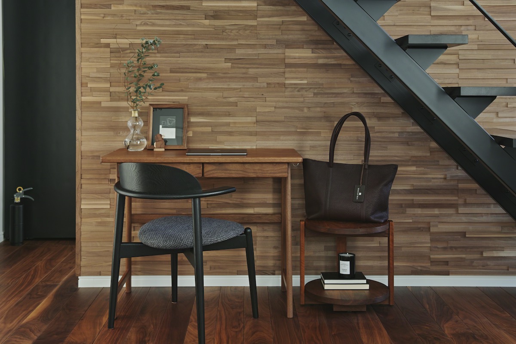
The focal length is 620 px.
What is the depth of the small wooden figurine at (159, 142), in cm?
307.0
